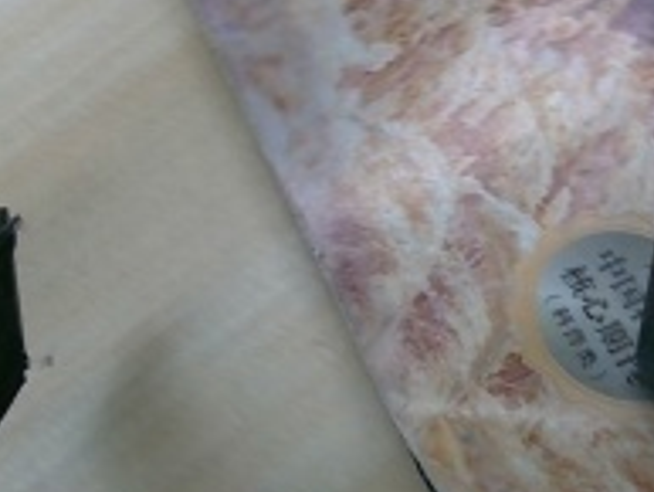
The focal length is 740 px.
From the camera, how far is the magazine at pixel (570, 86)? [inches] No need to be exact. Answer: About 4 inches.
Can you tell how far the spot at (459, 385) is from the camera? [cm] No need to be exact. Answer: About 10 centimetres.
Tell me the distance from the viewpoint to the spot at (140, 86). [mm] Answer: About 132 millimetres.
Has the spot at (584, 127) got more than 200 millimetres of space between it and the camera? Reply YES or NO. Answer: NO.
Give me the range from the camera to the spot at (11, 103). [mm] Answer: About 134 millimetres.
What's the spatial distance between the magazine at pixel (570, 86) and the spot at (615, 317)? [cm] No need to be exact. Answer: About 3 centimetres.
